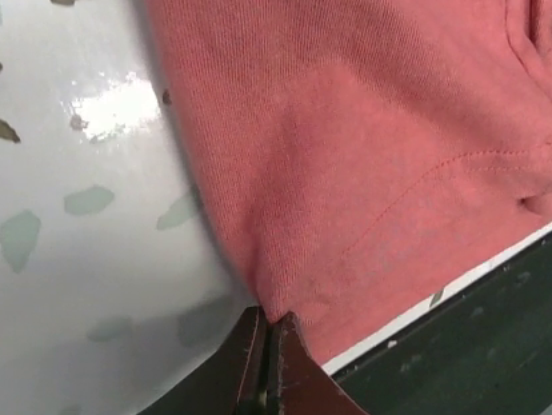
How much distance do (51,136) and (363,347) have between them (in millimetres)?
129

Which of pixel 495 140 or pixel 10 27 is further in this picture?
pixel 495 140

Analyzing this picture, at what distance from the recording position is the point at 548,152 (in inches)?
6.85

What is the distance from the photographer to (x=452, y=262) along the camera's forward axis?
185 millimetres

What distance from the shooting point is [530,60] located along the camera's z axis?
0.175 m

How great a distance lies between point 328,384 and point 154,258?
0.066 meters

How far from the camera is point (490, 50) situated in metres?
0.163

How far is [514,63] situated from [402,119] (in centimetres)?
5.4

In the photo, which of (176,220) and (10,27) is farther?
(176,220)

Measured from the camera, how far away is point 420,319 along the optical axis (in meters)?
0.202

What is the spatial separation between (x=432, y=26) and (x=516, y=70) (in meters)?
0.053

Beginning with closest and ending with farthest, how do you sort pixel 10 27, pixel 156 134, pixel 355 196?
pixel 10 27 → pixel 156 134 → pixel 355 196

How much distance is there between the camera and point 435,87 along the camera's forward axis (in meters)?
0.141

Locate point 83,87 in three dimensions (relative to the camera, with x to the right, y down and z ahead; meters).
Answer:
(-0.042, -0.026, 0.116)

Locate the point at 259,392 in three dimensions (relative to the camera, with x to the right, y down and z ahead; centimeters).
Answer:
(-0.3, 3.1, 8.5)

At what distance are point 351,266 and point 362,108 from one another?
0.047 m

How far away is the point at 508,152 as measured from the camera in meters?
0.167

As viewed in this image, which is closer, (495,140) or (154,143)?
(154,143)

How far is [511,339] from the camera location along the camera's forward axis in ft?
0.773

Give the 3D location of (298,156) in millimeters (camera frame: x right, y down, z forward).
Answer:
(6, -13, 134)

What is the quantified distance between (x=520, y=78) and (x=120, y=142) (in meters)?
0.127

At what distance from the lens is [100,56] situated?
0.379 feet

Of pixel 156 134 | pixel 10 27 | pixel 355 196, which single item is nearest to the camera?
pixel 10 27
